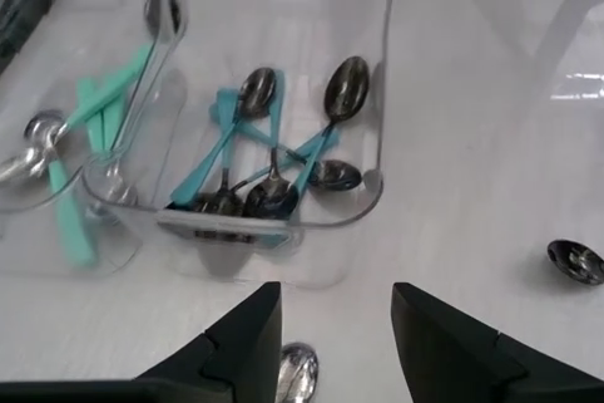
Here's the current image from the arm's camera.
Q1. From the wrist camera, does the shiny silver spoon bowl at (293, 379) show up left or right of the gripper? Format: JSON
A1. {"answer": "left"}

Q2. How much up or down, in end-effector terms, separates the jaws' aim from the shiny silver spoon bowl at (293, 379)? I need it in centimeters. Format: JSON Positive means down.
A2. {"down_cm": 12.1}

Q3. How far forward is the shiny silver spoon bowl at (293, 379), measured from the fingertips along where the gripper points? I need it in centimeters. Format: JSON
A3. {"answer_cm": 11.2}

